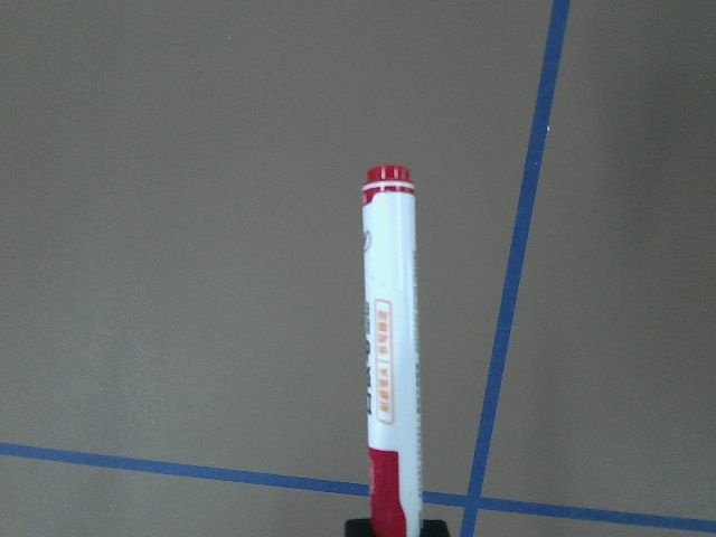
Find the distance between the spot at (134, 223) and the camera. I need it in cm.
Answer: 34.7 cm
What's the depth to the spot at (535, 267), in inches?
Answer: 13.6 in
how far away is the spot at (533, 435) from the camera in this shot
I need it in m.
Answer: 0.372 m
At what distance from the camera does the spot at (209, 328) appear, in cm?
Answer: 36.1 cm
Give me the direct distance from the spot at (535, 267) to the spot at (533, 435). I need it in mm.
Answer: 123 mm
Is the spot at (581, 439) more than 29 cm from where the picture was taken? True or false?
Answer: true
